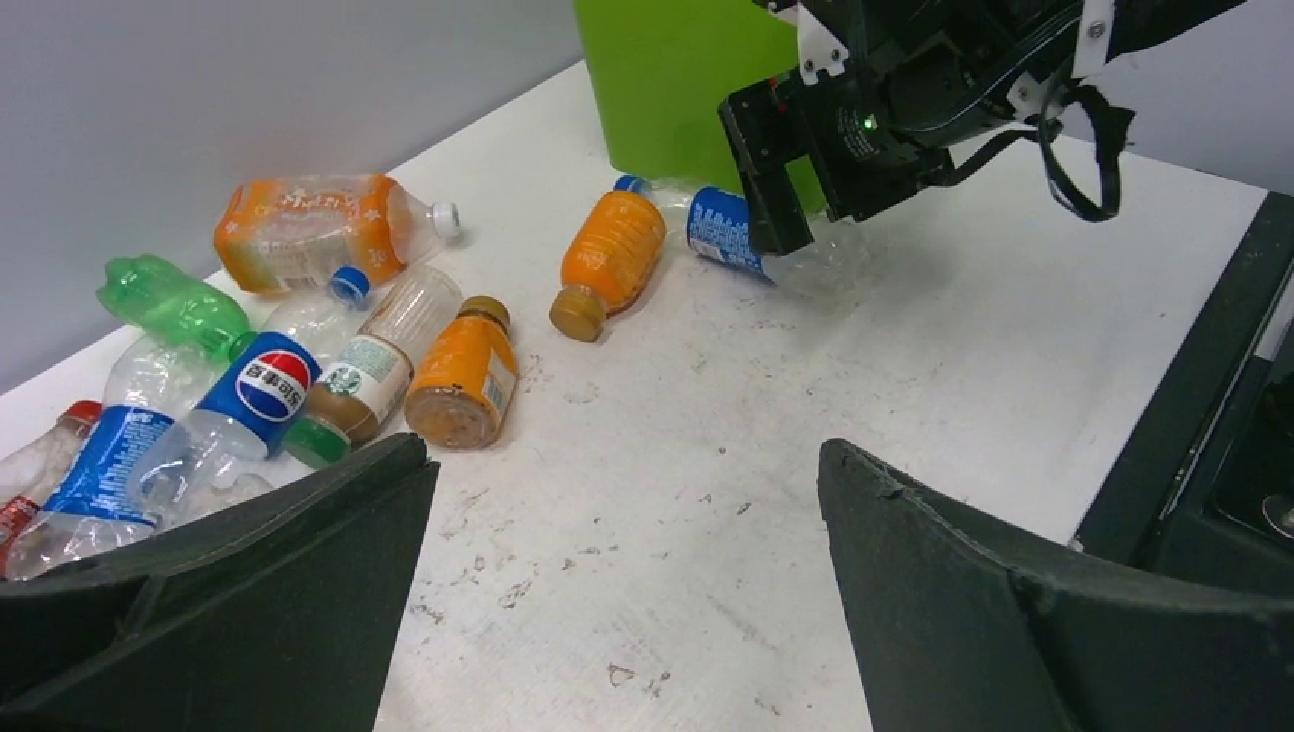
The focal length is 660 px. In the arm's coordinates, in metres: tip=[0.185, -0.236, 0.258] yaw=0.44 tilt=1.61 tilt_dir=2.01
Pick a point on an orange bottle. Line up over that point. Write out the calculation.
Orange bottle: at (612, 252)
Going straight down, the gripper lands at: (682, 730)
Offset right in the picture ≈ -0.041 m
Offset up in the picture ≈ 0.313 m
Picture right, in the arm's axes = (cos(yaw), sin(yaw)) = (cos(0.44), sin(0.44)) = (0.905, 0.426)
Picture up, in the arm's axes = (-sin(yaw), cos(yaw)) = (-0.426, 0.905)
Move = offset right * picture right + offset up * picture up = -0.041 * (0.905, 0.426) + 0.313 * (-0.426, 0.905) = (-0.170, 0.266) m
Goal = tip + move = (0.185, -0.236) + (-0.170, 0.266) = (0.015, 0.030) m
Length of the move = sqrt((-0.170)^2 + 0.266^2) = 0.316 m
Lined up to begin with (within 0.02 m)? 0.316 >= 0.02, so no
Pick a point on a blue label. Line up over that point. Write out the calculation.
Blue label: at (92, 496)
Going straight down, the gripper lands at: (682, 730)
Offset right in the picture ≈ -0.374 m
Offset up in the picture ≈ 0.128 m
Picture right, in the arm's axes = (cos(yaw), sin(yaw)) = (cos(0.44), sin(0.44)) = (0.905, 0.426)
Picture up, in the arm's axes = (-sin(yaw), cos(yaw)) = (-0.426, 0.905)
Move = offset right * picture right + offset up * picture up = -0.374 * (0.905, 0.426) + 0.128 * (-0.426, 0.905) = (-0.393, -0.043) m
Goal = tip + move = (0.185, -0.236) + (-0.393, -0.043) = (-0.208, -0.279) m
Length of the move = sqrt((-0.393)^2 + (-0.043)^2) = 0.395 m
Lined up to begin with (within 0.02 m)? 0.395 >= 0.02, so no
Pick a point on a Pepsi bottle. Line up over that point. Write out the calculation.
Pepsi bottle: at (208, 450)
Going straight down, the gripper lands at: (682, 730)
Offset right in the picture ≈ -0.314 m
Offset up in the picture ≈ 0.164 m
Picture right, in the arm's axes = (cos(yaw), sin(yaw)) = (cos(0.44), sin(0.44)) = (0.905, 0.426)
Picture up, in the arm's axes = (-sin(yaw), cos(yaw)) = (-0.426, 0.905)
Move = offset right * picture right + offset up * picture up = -0.314 * (0.905, 0.426) + 0.164 * (-0.426, 0.905) = (-0.354, 0.015) m
Goal = tip + move = (0.185, -0.236) + (-0.354, 0.015) = (-0.169, -0.221) m
Length of the move = sqrt((-0.354)^2 + 0.015^2) = 0.354 m
Lined up to begin with (within 0.02 m)? 0.354 >= 0.02, so no
